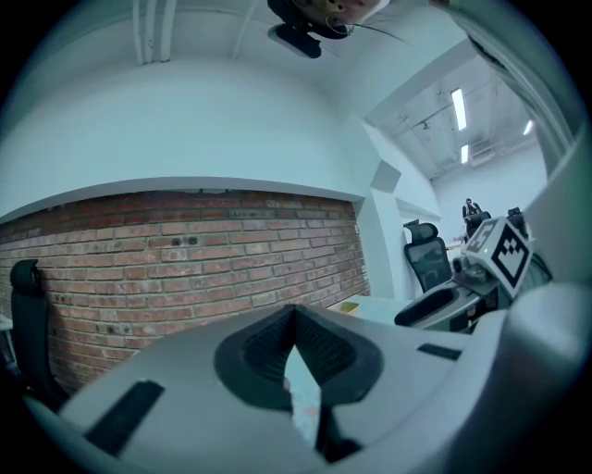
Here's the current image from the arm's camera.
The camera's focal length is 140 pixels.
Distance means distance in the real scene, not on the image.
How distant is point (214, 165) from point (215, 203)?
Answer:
Around 174 millimetres
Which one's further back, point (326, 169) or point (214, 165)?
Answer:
Point (326, 169)
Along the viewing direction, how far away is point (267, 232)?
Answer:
Around 677 millimetres
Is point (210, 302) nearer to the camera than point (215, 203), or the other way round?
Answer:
Point (210, 302)
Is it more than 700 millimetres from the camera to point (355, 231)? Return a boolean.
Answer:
True
